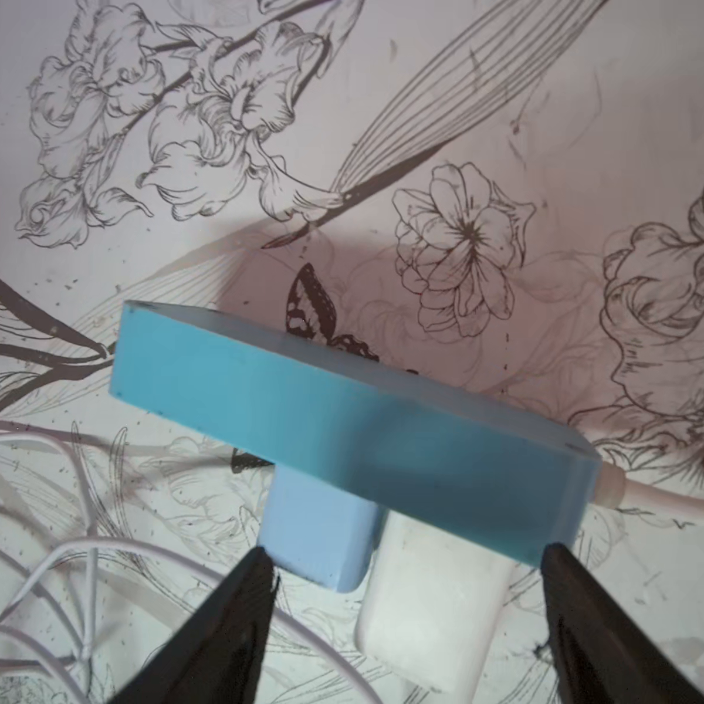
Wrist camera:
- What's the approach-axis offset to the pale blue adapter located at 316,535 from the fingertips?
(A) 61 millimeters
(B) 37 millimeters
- (B) 37 millimeters
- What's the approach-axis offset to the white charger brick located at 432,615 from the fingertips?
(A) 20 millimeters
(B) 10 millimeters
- (A) 20 millimeters
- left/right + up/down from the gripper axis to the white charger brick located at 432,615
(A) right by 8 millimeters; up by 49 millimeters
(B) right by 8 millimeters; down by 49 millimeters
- (B) right by 8 millimeters; down by 49 millimeters
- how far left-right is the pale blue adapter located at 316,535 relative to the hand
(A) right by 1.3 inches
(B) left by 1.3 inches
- (B) left by 1.3 inches
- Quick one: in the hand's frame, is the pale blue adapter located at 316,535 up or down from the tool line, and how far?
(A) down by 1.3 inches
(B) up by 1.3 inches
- (A) down by 1.3 inches
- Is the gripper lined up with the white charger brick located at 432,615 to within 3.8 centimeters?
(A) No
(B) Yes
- (A) No
